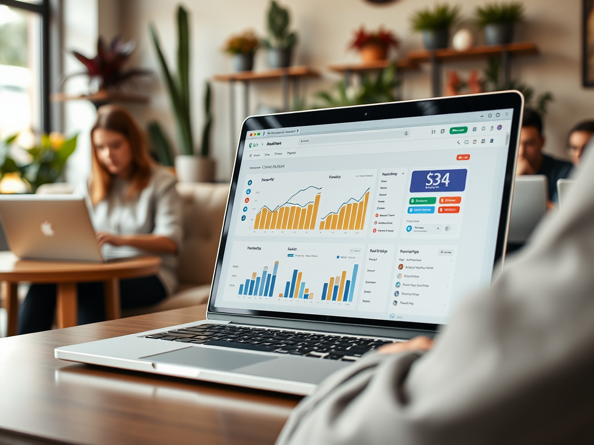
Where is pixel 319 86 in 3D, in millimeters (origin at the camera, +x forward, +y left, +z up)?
(4430, -172, 1023)

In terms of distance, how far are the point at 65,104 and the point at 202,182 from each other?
1.42 meters

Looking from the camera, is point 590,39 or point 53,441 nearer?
point 53,441

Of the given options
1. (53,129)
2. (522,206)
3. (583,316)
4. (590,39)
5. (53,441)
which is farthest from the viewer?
(53,129)

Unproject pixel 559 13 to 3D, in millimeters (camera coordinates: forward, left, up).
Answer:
(3762, -1669, 1330)

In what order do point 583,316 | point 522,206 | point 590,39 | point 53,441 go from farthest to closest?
point 590,39 > point 522,206 > point 53,441 > point 583,316

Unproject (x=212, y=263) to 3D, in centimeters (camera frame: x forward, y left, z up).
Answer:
(262, 37, -18)

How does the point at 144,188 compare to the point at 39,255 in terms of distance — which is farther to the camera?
the point at 144,188

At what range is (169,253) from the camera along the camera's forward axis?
95.7 inches

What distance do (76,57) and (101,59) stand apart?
0.60 feet

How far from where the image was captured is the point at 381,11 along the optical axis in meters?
4.21

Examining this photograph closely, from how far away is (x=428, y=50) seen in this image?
388cm

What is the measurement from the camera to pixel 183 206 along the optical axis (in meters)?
2.67

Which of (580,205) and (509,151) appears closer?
(580,205)

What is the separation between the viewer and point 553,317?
0.22 metres

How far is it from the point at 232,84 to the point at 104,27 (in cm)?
119

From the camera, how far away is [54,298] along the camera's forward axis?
7.32 feet

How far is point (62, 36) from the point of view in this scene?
479 centimetres

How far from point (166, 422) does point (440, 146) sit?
0.43 meters

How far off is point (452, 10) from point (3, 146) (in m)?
3.04

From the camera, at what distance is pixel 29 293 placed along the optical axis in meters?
2.20

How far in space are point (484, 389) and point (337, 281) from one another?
48 centimetres

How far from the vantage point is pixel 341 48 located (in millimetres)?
4348
